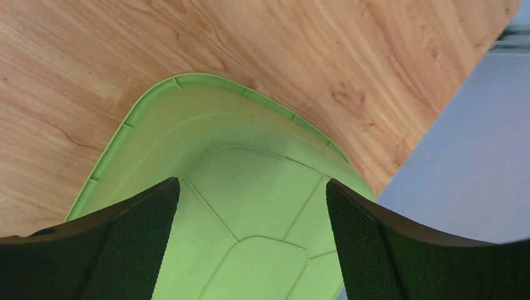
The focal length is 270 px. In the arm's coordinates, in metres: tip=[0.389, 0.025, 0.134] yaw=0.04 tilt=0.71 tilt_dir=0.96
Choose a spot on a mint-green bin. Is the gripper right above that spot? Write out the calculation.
Mint-green bin: pixel (205, 132)
Spot straight below the gripper: (231, 164)
Error right in the image ~ -0.011 m
Error up in the image ~ 0.019 m
Image right, in the arm's axes = (cos(yaw), sin(yaw)) = (cos(0.04), sin(0.04)) = (0.999, 0.040)
Image up, in the arm's axes = (-sin(yaw), cos(yaw)) = (-0.040, 0.999)
Move = error right * image right + error up * image up = -0.011 * (0.999, 0.040) + 0.019 * (-0.040, 0.999) = (-0.012, 0.019) m
Target = tip + move = (0.389, 0.025) + (-0.012, 0.019) = (0.377, 0.044) m
Length of the move = sqrt((-0.012)**2 + 0.019**2) = 0.022 m
Lined up (within 0.02 m)? 0.022 >= 0.02, so no
